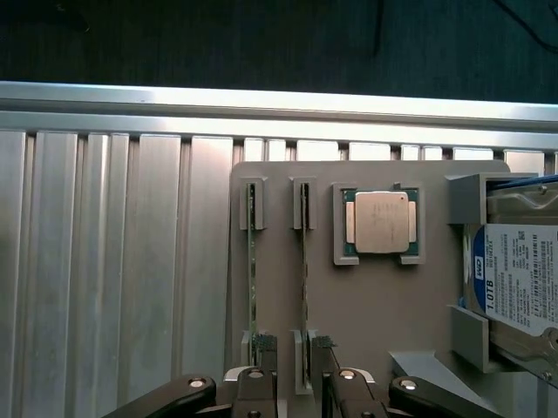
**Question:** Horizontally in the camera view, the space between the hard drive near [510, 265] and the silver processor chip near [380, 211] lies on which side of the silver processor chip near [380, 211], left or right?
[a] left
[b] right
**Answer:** b

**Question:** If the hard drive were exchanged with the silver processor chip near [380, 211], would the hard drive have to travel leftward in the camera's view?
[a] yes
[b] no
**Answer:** a

